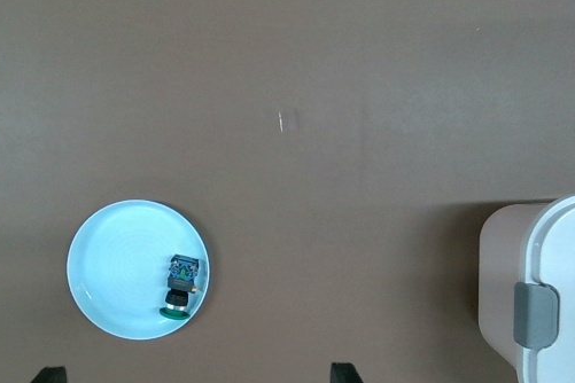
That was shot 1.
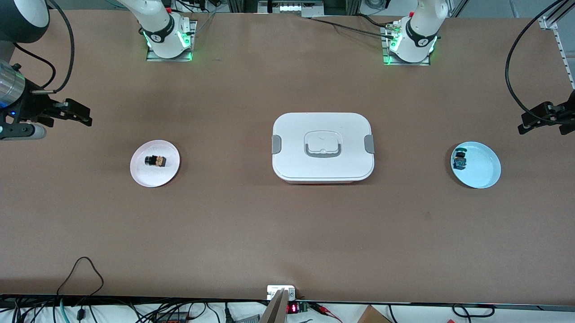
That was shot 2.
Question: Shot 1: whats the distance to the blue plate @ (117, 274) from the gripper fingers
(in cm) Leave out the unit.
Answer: 44.8

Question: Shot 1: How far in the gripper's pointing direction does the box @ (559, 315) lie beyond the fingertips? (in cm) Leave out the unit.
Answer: 26.5

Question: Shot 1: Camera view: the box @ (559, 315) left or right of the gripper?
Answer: right

